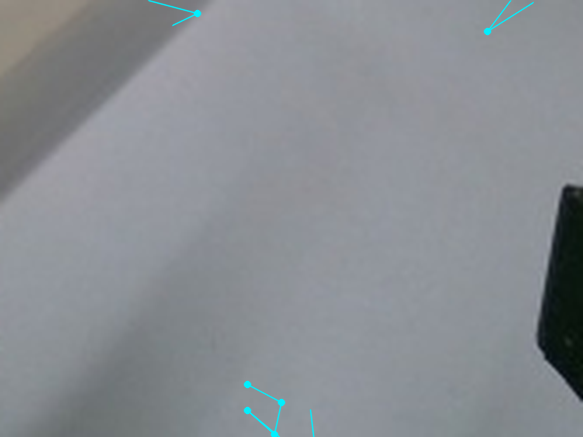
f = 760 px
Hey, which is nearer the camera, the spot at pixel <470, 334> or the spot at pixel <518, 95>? The spot at pixel <470, 334>
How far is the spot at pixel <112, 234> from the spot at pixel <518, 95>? ~12.5 cm
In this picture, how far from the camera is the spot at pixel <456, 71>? ~22.4 cm
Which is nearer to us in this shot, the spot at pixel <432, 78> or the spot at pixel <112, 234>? The spot at pixel <112, 234>
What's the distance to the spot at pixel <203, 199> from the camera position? ~18.0 cm
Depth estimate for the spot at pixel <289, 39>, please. ~21.4 cm
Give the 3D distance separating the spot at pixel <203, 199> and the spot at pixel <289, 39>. ~6.0 cm
